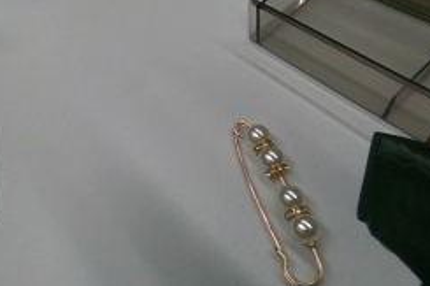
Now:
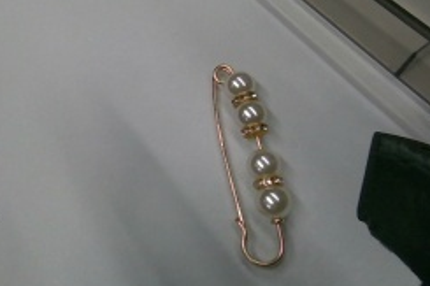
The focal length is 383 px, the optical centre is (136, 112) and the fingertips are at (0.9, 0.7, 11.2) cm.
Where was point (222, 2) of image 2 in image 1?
[230, 73]
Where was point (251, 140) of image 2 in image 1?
[276, 180]
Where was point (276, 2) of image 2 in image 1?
[275, 70]
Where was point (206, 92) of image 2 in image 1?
[228, 145]
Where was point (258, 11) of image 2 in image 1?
[262, 78]
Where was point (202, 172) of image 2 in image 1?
[232, 212]
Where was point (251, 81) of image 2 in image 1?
[268, 131]
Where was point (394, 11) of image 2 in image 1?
[371, 65]
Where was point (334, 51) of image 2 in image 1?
[329, 104]
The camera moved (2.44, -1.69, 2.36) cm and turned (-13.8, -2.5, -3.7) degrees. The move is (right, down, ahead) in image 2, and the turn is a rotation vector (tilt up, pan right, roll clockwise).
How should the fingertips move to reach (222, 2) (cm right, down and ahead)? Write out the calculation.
In image 1: (230, 73)
Lens distortion: small
With the camera's turn undone = (230, 73) rotated by (13.8, 2.5, 3.7) degrees = (259, -18)
Parallax in x = 259 - 222 = 37 px
Pixels from centre = 259 - 136 = 123 px
Depth = (focal length × move right - pixels from centre × move ahead) / parallax = (383 × 2.44 - 123 × 2.36) / 37 = (934.52 - 290.28) / 37 = 644.24 / 37 = 17.4 cm
Right of the camera = (x - centre x) × depth / focal length = (222 - 136) × 17.4 / 383 = 3.9 cm
Down from the camera = (y - centre y) × depth / focal length = (2 - 112) × 17.4 / 383 = -5.0 cm
From the fingertips = (right, down, depth) - fingertips = (3.9, -5.0, 17.4) - (0.9, 0.7, 11.2) = (3.0, -5.7, 6.2) cm
Would the fingertips close on that exact spot? no
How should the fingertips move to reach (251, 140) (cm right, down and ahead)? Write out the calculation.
In image 1: (276, 180)
Lens distortion: small
With the camera's turn undone = (276, 180) rotated by (13.8, 2.5, 3.7) degrees = (291, 97)
Parallax in y = 97 - 140 = -43 px
Pixels from centre = 97 - 112 = -15 px
Depth = (focal length × move down - pixels from centre × move ahead) / parallax = (383 × (-1.69) - (-15) × 2.36) / (-43) = (-647.27 - (-35.4)) / (-43) = -611.87 / (-43) = 14.2 cm
Right of the camera = (x - centre x) × depth / focal length = (251 - 136) × 14.2 / 383 = 4.3 cm
Down from the camera = (y - centre y) × depth / focal length = (140 - 112) × 14.2 / 383 = 1.0 cm
From the fingertips = (right, down, depth) - fingertips = (4.3, 1.0, 14.2) - (0.9, 0.7, 11.2) = (3.4, 0.3, 3.0) cm
Would the fingertips close on that exact spot? no
